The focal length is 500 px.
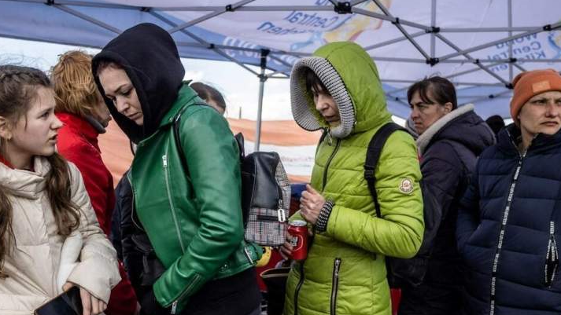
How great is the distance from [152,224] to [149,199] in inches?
3.1

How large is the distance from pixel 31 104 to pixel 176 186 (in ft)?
1.69

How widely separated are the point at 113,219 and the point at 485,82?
7.17 meters

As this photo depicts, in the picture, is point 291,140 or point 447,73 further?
point 291,140

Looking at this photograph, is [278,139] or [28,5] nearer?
[28,5]

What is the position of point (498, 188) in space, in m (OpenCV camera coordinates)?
(0.86, 0.12, 2.05)

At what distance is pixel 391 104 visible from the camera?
28.3ft

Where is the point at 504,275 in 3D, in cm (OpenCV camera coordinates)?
(85, 45, 195)

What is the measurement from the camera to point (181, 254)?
1.47m

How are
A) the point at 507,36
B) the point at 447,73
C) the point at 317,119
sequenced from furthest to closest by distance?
the point at 447,73 > the point at 507,36 > the point at 317,119

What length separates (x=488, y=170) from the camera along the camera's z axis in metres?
2.12

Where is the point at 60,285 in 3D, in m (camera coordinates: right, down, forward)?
(-0.65, 0.38, 1.41)

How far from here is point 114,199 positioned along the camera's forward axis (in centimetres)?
206

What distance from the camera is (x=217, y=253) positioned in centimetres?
135

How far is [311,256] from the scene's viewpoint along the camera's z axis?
186 cm

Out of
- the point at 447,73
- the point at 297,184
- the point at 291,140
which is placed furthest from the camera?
the point at 291,140

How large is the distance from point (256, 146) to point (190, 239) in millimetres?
4529

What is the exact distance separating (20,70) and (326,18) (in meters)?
3.94

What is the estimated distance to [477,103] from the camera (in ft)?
29.1

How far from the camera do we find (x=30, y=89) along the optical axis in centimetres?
146

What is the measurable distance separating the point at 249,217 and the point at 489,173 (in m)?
1.12

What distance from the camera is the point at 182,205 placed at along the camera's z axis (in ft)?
4.71

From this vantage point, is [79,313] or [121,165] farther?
[121,165]
